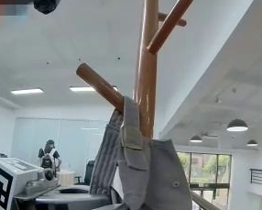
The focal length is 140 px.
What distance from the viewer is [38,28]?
2435 millimetres

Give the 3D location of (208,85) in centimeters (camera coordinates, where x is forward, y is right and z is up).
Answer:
(152.2, 89.3, 26.5)

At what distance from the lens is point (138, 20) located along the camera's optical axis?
2.382 metres

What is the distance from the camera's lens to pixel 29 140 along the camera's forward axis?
382.9 cm

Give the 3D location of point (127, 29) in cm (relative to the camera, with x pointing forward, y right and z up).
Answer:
(259.2, -6.4, 142.9)

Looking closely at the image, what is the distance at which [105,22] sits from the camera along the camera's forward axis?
2444 millimetres

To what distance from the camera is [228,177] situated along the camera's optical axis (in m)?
5.359

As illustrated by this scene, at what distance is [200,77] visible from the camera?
4.714 feet

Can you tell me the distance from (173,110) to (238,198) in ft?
22.966

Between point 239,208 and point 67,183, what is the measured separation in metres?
8.225

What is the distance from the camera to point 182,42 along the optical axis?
262.2 cm

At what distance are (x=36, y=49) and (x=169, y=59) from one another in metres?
3.083

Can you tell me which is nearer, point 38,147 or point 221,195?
point 38,147

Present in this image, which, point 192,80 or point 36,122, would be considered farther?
point 36,122

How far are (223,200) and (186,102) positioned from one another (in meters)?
6.737

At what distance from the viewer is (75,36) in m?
2.757

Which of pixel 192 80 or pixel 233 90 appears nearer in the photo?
pixel 192 80
